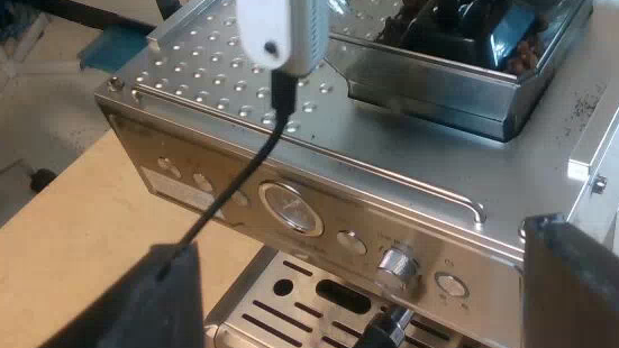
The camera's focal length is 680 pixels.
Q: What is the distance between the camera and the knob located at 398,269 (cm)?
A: approximately 36.3 cm
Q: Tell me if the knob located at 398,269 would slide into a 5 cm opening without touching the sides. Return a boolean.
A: true
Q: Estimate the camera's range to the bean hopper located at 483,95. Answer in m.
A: approximately 0.331 m
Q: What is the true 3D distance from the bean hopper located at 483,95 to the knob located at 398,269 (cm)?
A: approximately 10.4 cm
